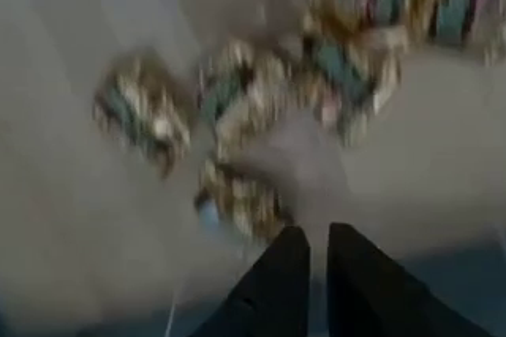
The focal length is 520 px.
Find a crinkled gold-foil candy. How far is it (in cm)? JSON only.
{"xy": [143, 111], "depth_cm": 18.9}
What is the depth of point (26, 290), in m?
0.26
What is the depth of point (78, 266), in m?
0.25
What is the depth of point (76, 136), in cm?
21.7
